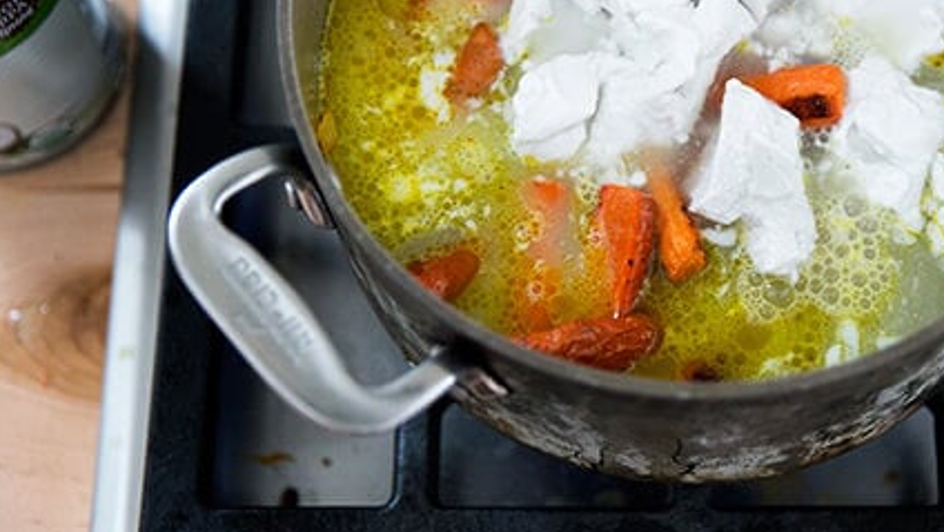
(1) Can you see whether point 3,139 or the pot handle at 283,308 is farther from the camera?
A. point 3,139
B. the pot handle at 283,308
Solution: A
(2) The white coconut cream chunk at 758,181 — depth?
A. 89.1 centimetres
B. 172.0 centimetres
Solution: A
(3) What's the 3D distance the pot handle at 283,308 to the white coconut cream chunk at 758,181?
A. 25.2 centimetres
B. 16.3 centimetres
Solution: B
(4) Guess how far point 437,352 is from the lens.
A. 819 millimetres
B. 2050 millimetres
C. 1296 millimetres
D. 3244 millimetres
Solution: A
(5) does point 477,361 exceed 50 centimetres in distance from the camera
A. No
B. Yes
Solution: B
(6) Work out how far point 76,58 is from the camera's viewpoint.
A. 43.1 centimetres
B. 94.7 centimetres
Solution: B
